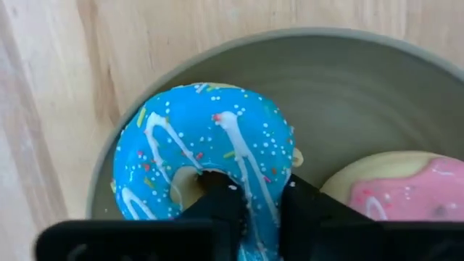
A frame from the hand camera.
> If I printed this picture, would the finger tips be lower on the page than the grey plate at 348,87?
Yes.
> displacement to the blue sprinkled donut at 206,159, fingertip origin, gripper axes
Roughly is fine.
1 in to the left, 1 in up and 1 in back, gripper frame.
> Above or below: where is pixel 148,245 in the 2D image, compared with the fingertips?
In the 2D image, pixel 148,245 is below the fingertips.
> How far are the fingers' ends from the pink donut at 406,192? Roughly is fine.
About 2 in.
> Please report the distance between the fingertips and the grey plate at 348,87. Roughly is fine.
It measures 2 in.
